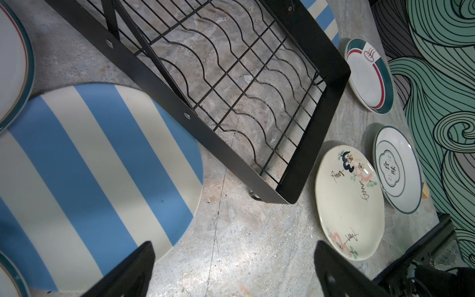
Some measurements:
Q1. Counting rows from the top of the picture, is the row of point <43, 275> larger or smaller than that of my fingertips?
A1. larger

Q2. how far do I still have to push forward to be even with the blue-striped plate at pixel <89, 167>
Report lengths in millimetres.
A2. approx. 94 millimetres

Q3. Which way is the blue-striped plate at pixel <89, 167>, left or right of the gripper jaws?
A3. left

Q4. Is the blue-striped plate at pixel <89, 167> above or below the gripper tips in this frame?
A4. above

